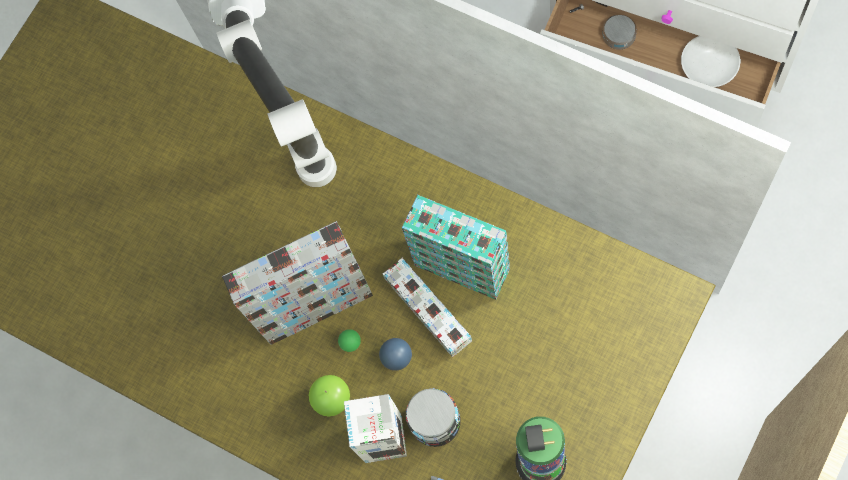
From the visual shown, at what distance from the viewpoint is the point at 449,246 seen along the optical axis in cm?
210.8

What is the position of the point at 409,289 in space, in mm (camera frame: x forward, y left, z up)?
(2284, 25, -87)

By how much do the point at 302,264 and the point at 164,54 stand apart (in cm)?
68.0

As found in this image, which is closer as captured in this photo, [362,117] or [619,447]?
[619,447]

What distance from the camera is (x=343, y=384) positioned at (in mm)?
2234

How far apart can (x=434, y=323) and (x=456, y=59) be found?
59.3cm

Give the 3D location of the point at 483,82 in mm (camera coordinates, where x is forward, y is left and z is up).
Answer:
(2614, -119, 316)

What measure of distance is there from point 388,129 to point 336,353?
1025 millimetres

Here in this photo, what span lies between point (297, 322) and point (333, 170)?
0.30 m

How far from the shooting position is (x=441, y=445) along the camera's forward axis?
87.65 inches

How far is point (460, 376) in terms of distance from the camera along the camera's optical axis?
7.446 feet

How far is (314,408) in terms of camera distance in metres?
2.23

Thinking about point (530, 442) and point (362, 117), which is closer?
point (530, 442)

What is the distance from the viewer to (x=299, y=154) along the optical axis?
2248 millimetres

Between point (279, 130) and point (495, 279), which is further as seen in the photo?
point (495, 279)

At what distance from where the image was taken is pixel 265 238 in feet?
7.81

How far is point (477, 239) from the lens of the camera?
82.95 inches
